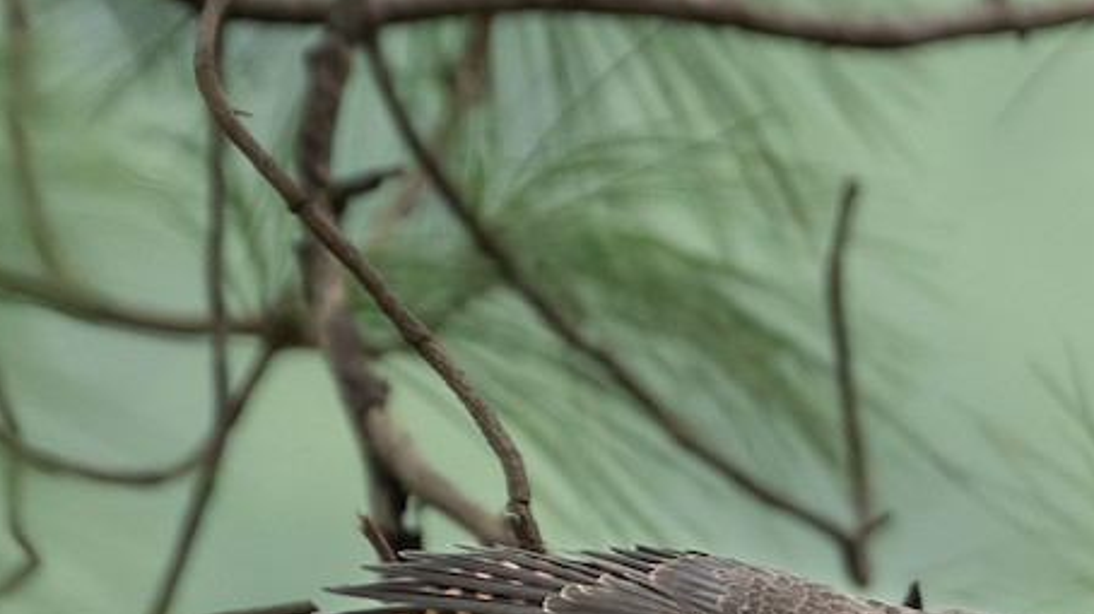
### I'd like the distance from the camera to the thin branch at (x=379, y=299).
2.79 metres

